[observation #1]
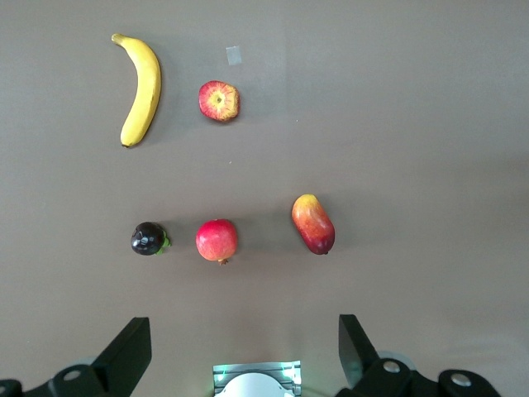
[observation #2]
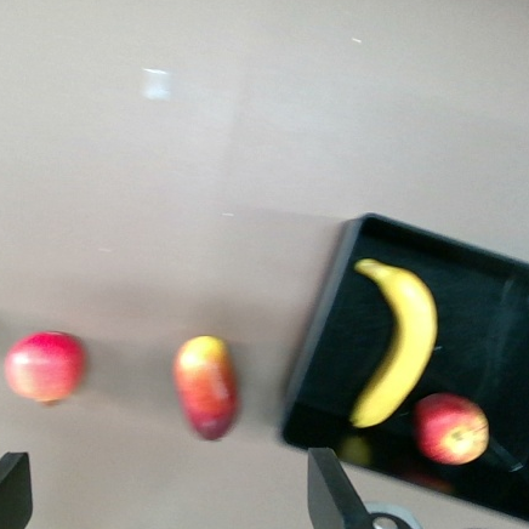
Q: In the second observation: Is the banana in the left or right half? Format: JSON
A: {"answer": "right"}
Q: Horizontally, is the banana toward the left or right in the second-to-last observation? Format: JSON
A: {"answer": "left"}
